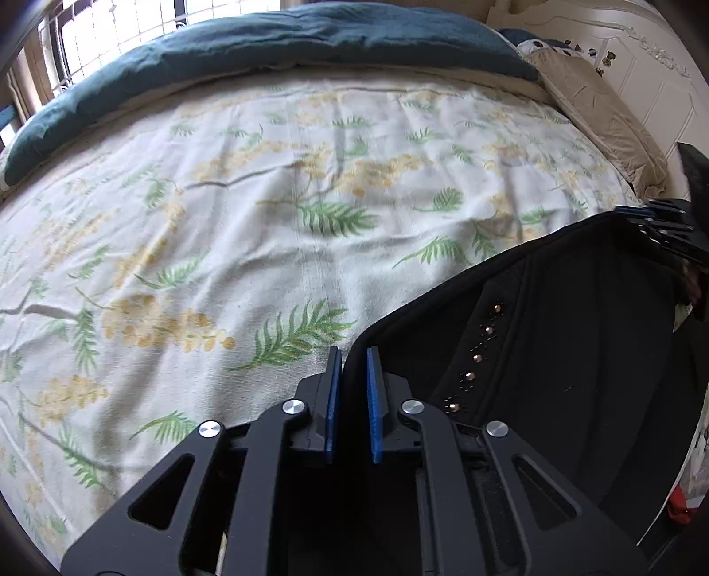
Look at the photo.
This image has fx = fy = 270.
From the camera's viewpoint, the farther of pixel column 537, row 183 and pixel column 172, row 394 is pixel column 537, row 183.
Measured from the camera, pixel column 198, row 331 is 13.1cm away.
The distance between the lens and pixel column 247, row 122 is 24.1cm.
The estimated distance from pixel column 537, row 183 to pixel column 247, row 122 is 33.2cm.
The estimated depth of pixel column 147, row 453 from the camera is 9.2cm.
Pixel column 538, row 275 has a depth from the camera of 15.4cm.
From the lens, pixel column 370, row 181 is about 20.4cm away.
